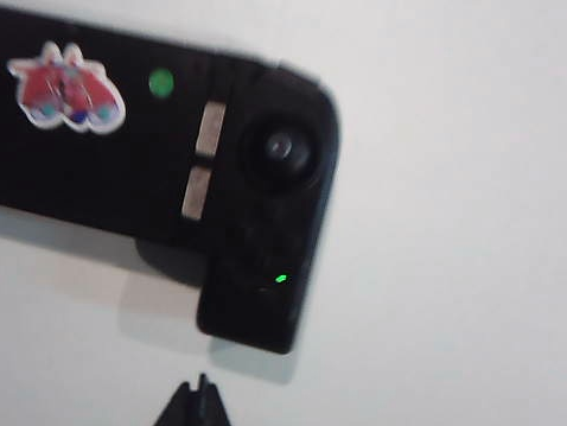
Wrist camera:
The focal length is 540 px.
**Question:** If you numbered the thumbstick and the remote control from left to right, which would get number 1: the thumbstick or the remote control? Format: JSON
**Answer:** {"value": "the remote control"}

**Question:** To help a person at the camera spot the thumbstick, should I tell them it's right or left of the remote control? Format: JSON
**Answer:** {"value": "right"}

